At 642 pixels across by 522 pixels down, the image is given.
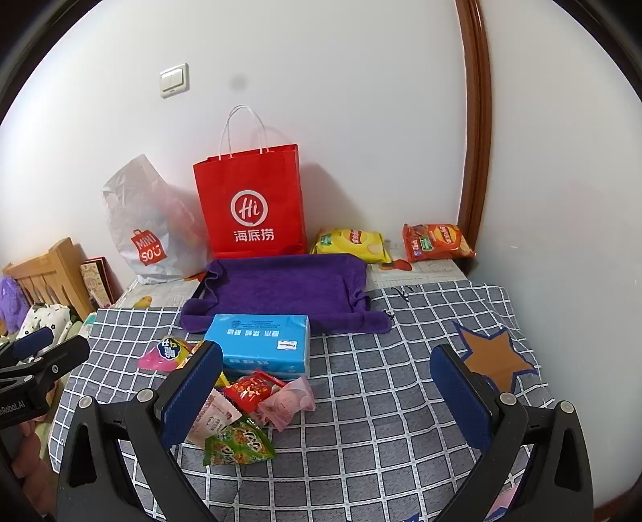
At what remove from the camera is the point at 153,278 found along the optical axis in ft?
1.76

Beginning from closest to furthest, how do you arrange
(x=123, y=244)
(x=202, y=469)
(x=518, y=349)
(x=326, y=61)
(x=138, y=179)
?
(x=202, y=469)
(x=518, y=349)
(x=138, y=179)
(x=326, y=61)
(x=123, y=244)

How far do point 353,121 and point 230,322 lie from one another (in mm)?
524

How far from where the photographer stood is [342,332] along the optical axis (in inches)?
16.03

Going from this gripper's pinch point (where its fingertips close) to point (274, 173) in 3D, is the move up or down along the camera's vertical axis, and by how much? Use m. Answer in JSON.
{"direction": "up", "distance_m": 0.236}

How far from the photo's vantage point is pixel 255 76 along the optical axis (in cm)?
44.0

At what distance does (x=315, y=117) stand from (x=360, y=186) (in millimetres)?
217

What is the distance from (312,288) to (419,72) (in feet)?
2.01

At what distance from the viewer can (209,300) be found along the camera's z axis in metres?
0.47

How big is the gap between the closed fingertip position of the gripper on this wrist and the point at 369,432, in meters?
0.21

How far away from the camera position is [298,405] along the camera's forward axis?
0.889 ft

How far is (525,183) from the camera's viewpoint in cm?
39.9

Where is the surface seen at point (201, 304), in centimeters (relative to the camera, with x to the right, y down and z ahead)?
(-24.5, 6.2, 44.0)

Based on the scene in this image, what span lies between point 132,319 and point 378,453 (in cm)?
53.3

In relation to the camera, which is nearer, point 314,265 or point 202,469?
point 202,469

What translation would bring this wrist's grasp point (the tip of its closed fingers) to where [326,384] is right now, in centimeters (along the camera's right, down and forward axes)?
(-0.1, 12.1, 19.9)

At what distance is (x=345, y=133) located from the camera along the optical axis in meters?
0.54

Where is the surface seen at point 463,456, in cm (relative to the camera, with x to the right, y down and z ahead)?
(17.0, 22.6, 20.7)

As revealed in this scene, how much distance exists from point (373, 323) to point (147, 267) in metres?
0.56

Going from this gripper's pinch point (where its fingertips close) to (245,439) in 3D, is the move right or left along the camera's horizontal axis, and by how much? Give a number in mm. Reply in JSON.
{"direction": "left", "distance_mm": 94}

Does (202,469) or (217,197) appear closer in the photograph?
(202,469)

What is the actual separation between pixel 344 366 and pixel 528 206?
522 millimetres

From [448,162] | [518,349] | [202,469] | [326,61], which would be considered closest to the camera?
[202,469]

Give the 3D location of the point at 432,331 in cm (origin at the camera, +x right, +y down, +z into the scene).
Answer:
(18.5, 10.2, 39.5)

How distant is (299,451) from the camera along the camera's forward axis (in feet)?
0.78

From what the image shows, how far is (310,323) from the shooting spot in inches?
15.45

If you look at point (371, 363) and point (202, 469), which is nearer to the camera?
point (202, 469)
